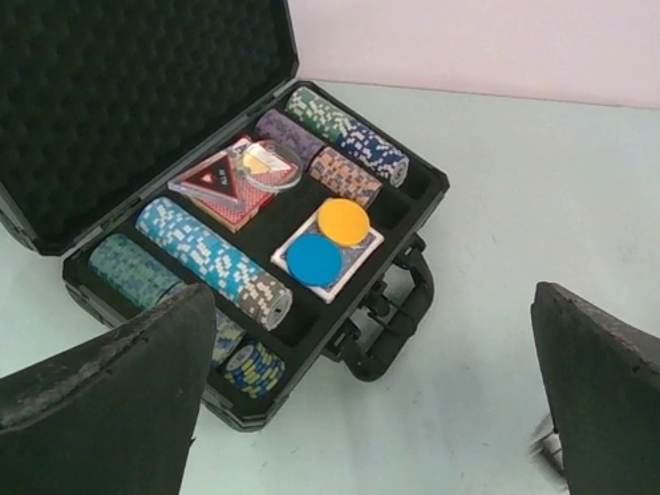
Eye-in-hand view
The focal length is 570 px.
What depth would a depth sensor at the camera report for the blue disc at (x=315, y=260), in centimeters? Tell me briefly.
Relative to the camera, the blue disc at (x=315, y=260) sits at a depth of 50.8 centimetres.
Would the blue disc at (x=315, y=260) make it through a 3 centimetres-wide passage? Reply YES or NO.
NO.
